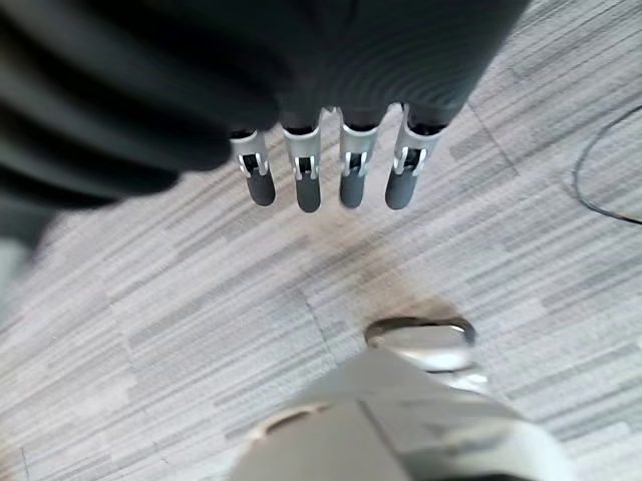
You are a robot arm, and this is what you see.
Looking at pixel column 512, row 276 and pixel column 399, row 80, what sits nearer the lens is pixel column 399, row 80.
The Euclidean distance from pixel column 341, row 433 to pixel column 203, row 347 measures 56 centimetres.
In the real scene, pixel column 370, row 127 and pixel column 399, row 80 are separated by 6 centimetres, point to point.
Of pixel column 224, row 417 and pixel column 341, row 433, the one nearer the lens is pixel column 341, row 433.
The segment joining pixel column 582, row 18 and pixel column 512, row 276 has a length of 45 centimetres.
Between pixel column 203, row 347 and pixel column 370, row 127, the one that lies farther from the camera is pixel column 203, row 347.
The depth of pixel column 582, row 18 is 52 centimetres.
